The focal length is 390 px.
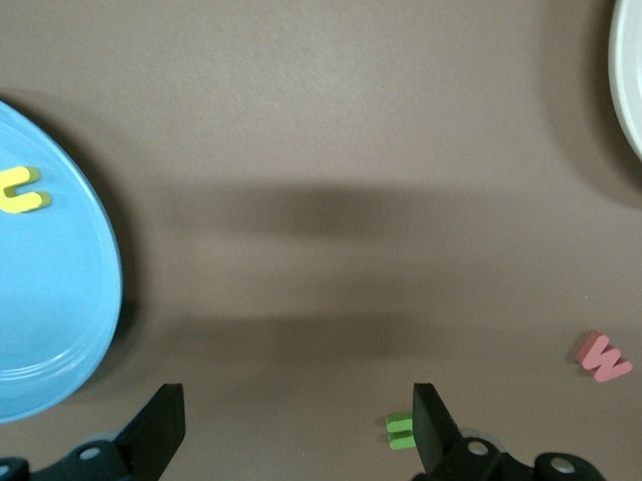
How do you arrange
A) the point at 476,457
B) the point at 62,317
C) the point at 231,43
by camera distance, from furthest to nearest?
the point at 62,317
the point at 231,43
the point at 476,457

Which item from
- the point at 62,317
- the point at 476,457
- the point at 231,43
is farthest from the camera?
the point at 62,317

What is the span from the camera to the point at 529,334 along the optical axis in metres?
0.256

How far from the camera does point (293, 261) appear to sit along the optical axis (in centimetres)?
23.9

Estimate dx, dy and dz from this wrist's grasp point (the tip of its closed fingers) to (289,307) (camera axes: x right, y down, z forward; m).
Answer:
(-0.012, -0.023, 0.083)

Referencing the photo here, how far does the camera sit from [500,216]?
9.24 inches

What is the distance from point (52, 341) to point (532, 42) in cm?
33.1

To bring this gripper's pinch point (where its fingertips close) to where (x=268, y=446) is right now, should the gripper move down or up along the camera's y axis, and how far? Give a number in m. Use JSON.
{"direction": "down", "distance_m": 0.081}

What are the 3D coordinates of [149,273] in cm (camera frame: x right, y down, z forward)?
(-10.7, 1.7, 23.8)

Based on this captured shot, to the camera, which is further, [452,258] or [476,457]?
[452,258]

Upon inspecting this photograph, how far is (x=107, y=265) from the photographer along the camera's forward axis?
0.714ft

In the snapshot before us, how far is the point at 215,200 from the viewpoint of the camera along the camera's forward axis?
0.228 m

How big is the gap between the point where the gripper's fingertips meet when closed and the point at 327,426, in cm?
12.5

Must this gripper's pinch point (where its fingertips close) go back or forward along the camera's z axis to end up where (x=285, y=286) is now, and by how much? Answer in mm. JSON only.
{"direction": "forward", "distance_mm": 79}

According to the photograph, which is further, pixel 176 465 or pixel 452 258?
pixel 176 465

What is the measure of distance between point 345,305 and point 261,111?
0.127m

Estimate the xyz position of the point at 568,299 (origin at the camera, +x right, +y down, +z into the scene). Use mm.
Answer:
(158, 35, 250)

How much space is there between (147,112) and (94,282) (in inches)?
4.07

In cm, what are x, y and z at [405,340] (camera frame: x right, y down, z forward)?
(5.3, 6.3, 25.5)

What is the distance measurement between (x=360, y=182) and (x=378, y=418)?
0.164 meters

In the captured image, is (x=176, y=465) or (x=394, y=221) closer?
(x=394, y=221)

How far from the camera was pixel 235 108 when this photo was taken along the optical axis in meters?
0.216

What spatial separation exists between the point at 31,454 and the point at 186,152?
240 millimetres

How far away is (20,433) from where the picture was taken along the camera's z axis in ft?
0.872

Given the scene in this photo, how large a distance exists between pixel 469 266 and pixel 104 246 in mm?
215

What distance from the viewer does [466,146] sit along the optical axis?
224mm

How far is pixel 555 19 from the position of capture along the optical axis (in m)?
0.208
